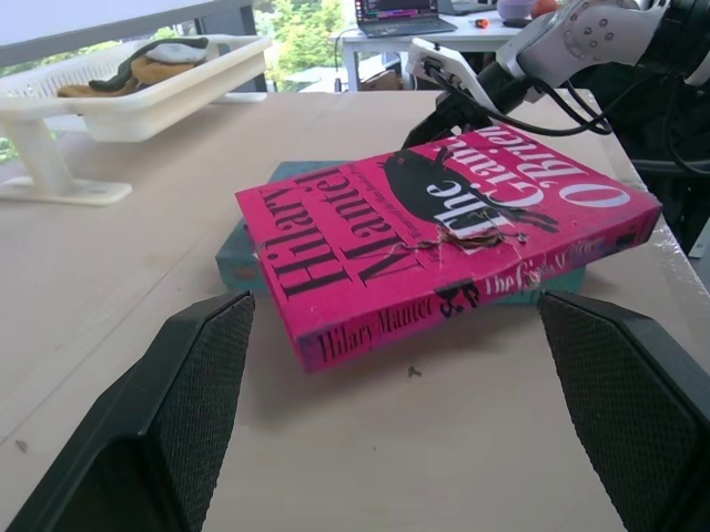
Prompt: Tell me by how much the spot at pixel column 450, row 88 is farther from the camera than the spot at pixel column 417, row 473. Measure in inches. Tell me briefly.
Response: The gap is 7.4 inches.

Prompt: Determine whether the bright pink paperback book @ column 444, row 249 or the spot at pixel column 501, row 123 is closer to the camera. Tell me briefly.
Response: The bright pink paperback book @ column 444, row 249, it seems.

Prompt: how far away is the spot at pixel column 108, row 249 from the camera in this shot
Measure in inches. Tell me briefly.
Response: It's roughly 14.1 inches from the lens.

Prompt: Depth-wise, the spot at pixel column 322, row 302 or the spot at pixel column 417, row 217: which comes first? Tell me briefly.
Response: The spot at pixel column 322, row 302, by the look of it.

Prompt: Could you estimate how far the spot at pixel column 78, row 213 is from the camera? Measure in inches. Tell me briefly.
Response: Roughly 16.4 inches.

Prompt: If you stretched a string from the bright pink paperback book @ column 444, row 249 straight to the spot at pixel column 417, row 217, how long would it be? Measure in inches. Tell me briefly.
Response: 1.4 inches

